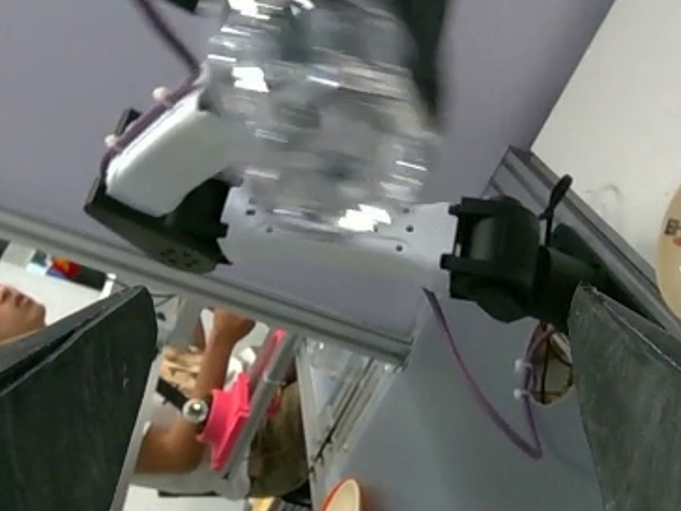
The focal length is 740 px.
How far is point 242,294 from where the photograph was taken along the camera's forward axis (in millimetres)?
897

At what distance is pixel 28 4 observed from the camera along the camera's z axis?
2.427ft

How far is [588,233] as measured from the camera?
0.675 meters

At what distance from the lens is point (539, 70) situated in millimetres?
847

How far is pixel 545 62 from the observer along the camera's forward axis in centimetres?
84.3

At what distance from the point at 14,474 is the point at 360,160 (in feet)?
0.326

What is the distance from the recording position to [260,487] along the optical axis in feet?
5.716

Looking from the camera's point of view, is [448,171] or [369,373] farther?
[369,373]

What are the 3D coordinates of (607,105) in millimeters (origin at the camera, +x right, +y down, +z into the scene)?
(273, -154, 731)

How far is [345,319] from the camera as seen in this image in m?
0.951

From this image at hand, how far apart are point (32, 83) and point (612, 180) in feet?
1.957

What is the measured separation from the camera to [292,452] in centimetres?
160.6

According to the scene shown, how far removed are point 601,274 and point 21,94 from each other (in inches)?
23.93

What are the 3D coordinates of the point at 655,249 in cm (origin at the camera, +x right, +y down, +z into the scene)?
(26.1, -0.5, 59.3)

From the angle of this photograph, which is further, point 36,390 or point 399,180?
point 399,180

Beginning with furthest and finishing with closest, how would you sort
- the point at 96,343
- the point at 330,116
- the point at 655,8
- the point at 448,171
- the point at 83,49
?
the point at 448,171, the point at 83,49, the point at 655,8, the point at 330,116, the point at 96,343

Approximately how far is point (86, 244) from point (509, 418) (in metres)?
0.496

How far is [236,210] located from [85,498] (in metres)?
0.496

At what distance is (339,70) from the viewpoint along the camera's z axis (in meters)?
0.166

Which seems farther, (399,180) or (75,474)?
(399,180)

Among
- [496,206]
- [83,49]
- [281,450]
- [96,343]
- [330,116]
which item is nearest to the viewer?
[96,343]

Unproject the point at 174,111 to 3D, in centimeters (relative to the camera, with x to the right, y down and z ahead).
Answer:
(-10.5, -9.3, 47.3)

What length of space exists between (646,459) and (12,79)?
0.799 m
